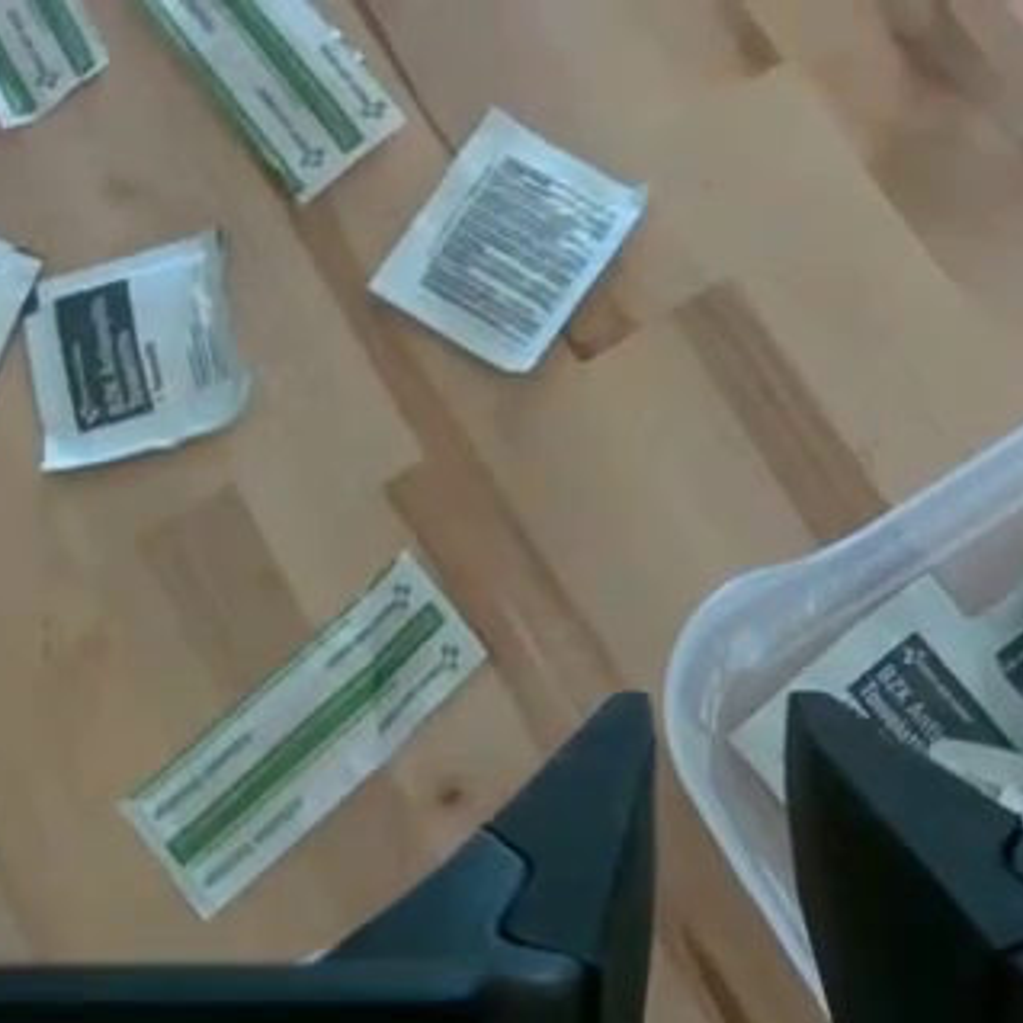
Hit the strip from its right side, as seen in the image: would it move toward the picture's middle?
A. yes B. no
B. no
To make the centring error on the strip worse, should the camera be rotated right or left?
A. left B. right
B. right
